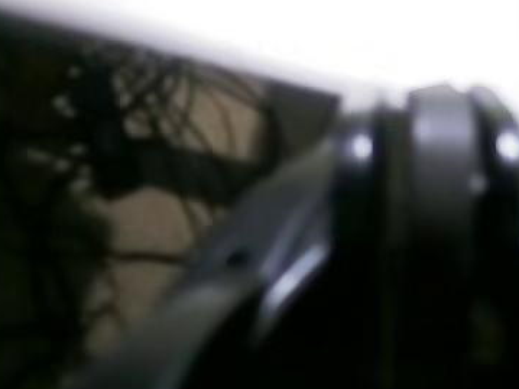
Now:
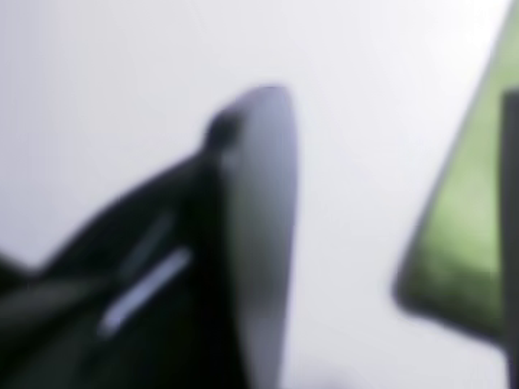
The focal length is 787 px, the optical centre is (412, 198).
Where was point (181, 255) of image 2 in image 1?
on the gripper
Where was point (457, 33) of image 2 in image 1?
out of view
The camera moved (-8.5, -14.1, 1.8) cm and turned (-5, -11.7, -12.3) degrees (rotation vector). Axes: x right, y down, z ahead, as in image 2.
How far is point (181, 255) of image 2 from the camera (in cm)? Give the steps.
In image 1: it moves with the camera, so can't triangulate
Depth by eye ≈ 8.6 cm
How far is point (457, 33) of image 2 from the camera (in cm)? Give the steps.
In image 1: out of view, so can't triangulate
Depth by eye ≈ 18.0 cm
